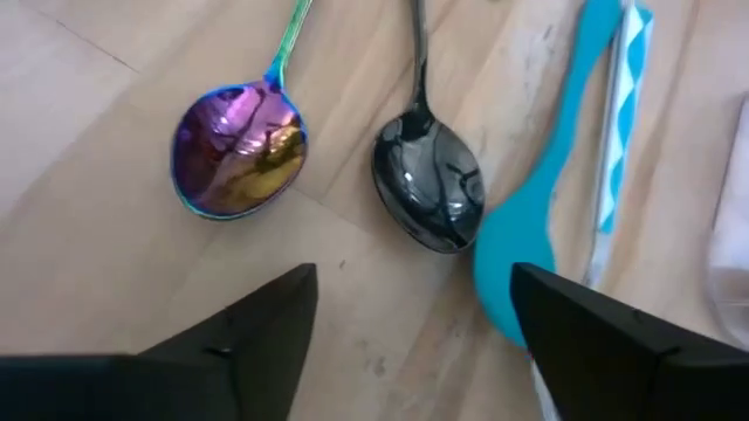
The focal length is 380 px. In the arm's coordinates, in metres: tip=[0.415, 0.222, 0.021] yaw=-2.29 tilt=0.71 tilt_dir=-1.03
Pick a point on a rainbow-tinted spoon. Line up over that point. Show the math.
Rainbow-tinted spoon: at (239, 147)
Going straight down, the gripper lands at: (401, 279)
Offset right in the picture ≈ -0.050 m
Offset up in the picture ≈ 0.030 m
Picture right, in the arm's axes = (cos(yaw), sin(yaw)) = (cos(-2.29), sin(-2.29)) = (-0.659, -0.752)
Picture up, in the arm's axes = (-sin(yaw), cos(yaw)) = (0.752, -0.659)
Move = offset right · picture right + offset up · picture up = -0.050 · (-0.659, -0.752) + 0.030 · (0.752, -0.659) = (0.056, 0.018) m
Goal = tip + move = (0.415, 0.222) + (0.056, 0.018) = (0.471, 0.240) m
Length of the move = √(0.056² + 0.018²) = 0.059 m
Lined up to begin with (within 0.02 m)? 0.059 ≥ 0.02, so no
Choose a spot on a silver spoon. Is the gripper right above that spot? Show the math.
Silver spoon: at (427, 186)
Going straight down, the gripper lands at: (401, 279)
Offset right in the picture ≈ 0.003 m
Offset up in the picture ≈ 0.025 m
Picture right, in the arm's axes = (cos(yaw), sin(yaw)) = (cos(-2.29), sin(-2.29)) = (-0.659, -0.752)
Picture up, in the arm's axes = (-sin(yaw), cos(yaw)) = (0.752, -0.659)
Move = offset right · picture right + offset up · picture up = 0.003 · (-0.659, -0.752) + 0.025 · (0.752, -0.659) = (0.017, -0.019) m
Goal = tip + move = (0.415, 0.222) + (0.017, -0.019) = (0.432, 0.203) m
Length of the move = √(0.017² + (-0.019)²) = 0.025 m
Lined up (within 0.02 m)? 0.025 ≥ 0.02, so no
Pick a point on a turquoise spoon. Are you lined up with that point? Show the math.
Turquoise spoon: at (529, 239)
Going straight down, the gripper lands at: (401, 279)
Offset right in the picture ≈ 0.046 m
Offset up in the picture ≈ 0.015 m
Picture right, in the arm's axes = (cos(yaw), sin(yaw)) = (cos(-2.29), sin(-2.29)) = (-0.659, -0.752)
Picture up, in the arm's axes = (-sin(yaw), cos(yaw)) = (0.752, -0.659)
Move = offset right · picture right + offset up · picture up = 0.046 · (-0.659, -0.752) + 0.015 · (0.752, -0.659) = (-0.019, -0.044) m
Goal = tip + move = (0.415, 0.222) + (-0.019, -0.044) = (0.396, 0.178) m
Length of the move = √((-0.019)² + (-0.044)²) = 0.048 m
Lined up (within 0.02 m)? 0.048 ≥ 0.02, so no
